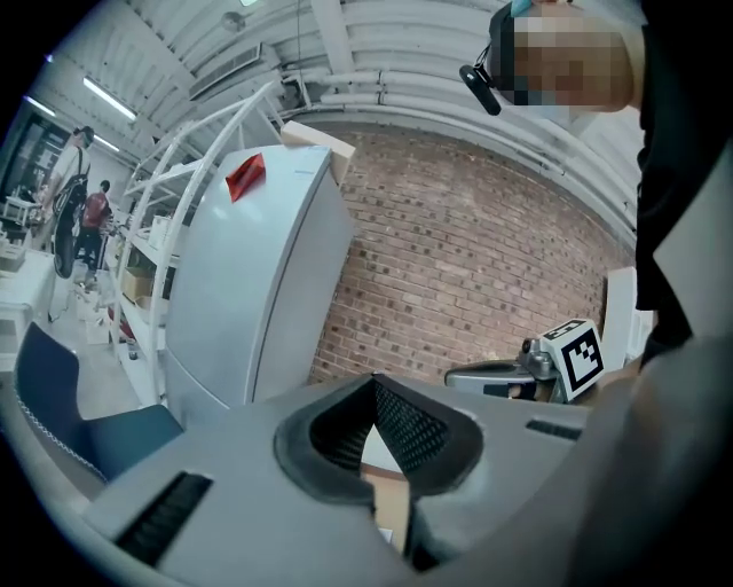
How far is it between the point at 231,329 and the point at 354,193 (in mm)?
1023

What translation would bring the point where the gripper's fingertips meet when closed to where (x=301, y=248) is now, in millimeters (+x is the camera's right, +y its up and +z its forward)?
(-213, 184, 392)

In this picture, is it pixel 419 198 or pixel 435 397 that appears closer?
pixel 435 397

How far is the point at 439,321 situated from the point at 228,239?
39.53 inches

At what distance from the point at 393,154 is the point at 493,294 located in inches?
45.19

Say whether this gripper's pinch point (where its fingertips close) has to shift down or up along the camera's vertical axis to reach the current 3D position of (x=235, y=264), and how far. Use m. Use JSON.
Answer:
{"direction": "up", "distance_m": 0.129}

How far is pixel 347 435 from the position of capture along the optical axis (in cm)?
7.8

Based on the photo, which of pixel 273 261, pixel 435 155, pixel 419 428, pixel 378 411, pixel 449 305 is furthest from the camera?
pixel 435 155

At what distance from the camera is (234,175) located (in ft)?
1.34

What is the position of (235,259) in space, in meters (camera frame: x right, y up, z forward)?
(-0.379, 0.089, 0.416)

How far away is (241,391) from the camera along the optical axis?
0.39 m

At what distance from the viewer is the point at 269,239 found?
0.41 m

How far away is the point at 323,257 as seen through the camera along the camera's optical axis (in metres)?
0.67

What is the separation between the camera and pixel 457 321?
2.959 feet

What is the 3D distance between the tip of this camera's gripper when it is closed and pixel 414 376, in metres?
0.93

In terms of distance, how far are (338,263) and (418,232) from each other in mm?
507

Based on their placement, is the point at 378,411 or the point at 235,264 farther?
the point at 235,264

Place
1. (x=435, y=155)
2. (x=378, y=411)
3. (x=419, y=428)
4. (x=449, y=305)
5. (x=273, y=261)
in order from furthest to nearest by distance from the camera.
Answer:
(x=435, y=155) → (x=449, y=305) → (x=273, y=261) → (x=378, y=411) → (x=419, y=428)

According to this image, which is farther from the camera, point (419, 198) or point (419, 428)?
point (419, 198)

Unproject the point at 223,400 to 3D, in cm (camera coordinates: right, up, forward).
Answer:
(-44.6, -33.9, 38.4)

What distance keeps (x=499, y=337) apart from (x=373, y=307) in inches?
30.47

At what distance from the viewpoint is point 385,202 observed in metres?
1.01

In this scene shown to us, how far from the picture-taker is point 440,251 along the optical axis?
37.28 inches

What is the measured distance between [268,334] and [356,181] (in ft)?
3.49

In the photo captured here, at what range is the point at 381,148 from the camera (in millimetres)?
1052

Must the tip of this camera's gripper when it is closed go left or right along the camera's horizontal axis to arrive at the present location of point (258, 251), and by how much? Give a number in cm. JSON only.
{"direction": "left", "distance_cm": 30.3}

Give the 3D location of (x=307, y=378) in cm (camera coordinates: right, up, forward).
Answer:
(-34.9, -50.2, 89.1)
